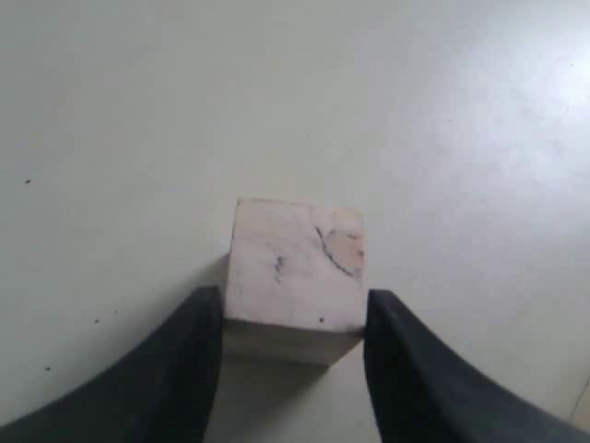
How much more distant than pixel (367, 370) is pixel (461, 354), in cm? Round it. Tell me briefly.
Pixel (461, 354) is farther by 5 cm.

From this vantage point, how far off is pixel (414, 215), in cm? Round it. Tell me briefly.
Approximately 19 cm.

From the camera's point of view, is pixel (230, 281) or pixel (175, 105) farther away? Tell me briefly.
Pixel (175, 105) is farther.

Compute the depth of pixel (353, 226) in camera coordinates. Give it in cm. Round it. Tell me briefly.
Roughly 12 cm from the viewpoint.

